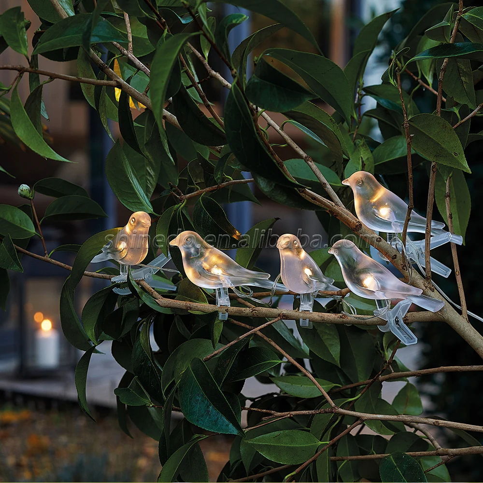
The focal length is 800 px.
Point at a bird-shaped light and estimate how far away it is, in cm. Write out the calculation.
Location: (381, 287)
Edge pixels: (333, 245), (417, 339)
Span in the image = sqrt((417 - 333)^2 + (339 - 245)^2) = 126 px
Physical span: about 9.4 cm
Depth = focal length * physical span / span in the image = 800 * 9.4 / 126 = 59.7 cm
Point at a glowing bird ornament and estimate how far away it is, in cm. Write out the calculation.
Location: (394, 218)
Edge pixels: (344, 179), (450, 269)
Span in the image = sqrt((450 - 344)^2 + (269 - 179)^2) = 139 px
Physical span: about 10.8 cm
Depth = focal length * physical span / span in the image = 800 * 10.8 / 139 = 62.2 cm
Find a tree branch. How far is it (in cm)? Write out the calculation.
Location: (409, 159)
Edge pixels: (399, 71), (404, 245)
Span in the image = sqrt((404 - 399)^2 + (245 - 71)^2) = 174 px
Physical span: about 12.7 cm
Depth = focal length * physical span / span in the image = 800 * 12.7 / 174 = 58.4 cm
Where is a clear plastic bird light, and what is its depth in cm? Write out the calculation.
Location: (215, 269)
Edge pixels: (170, 242), (285, 289)
Span in the image = sqrt((285 - 170)^2 + (289 - 242)^2) = 124 px
Physical span: about 9.7 cm
Depth = focal length * physical span / span in the image = 800 * 9.7 / 124 = 62.6 cm
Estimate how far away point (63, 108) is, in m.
2.225
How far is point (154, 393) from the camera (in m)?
0.654
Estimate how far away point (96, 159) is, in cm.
239.1
